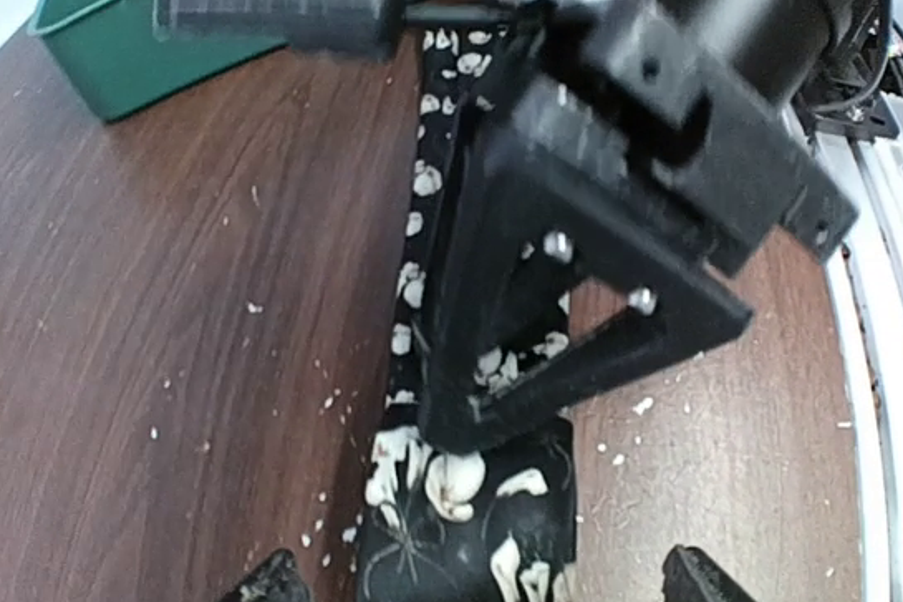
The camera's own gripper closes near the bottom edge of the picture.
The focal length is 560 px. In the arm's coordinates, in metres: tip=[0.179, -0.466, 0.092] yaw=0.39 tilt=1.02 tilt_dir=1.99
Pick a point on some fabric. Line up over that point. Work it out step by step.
Fabric: pixel (466, 556)
Spot straight below the gripper: (491, 590)
Error right in the image ≈ -0.006 m
Error up in the image ≈ 0.008 m
Image right, in the arm's axes = (cos(yaw), sin(yaw)) = (cos(0.39), sin(0.39)) = (0.925, 0.380)
Image up, in the arm's axes = (-sin(yaw), cos(yaw)) = (-0.380, 0.925)
Move = error right × image right + error up × image up = -0.006 × (0.925, 0.380) + 0.008 × (-0.380, 0.925) = (-0.009, 0.005) m
Goal = tip + move = (0.179, -0.466) + (-0.009, 0.005) = (0.170, -0.461) m
Distance to move = √((-0.009)² + 0.005²) = 0.010 m
Already lined up (within 0.02 m)? 0.010 < 0.02, so yes
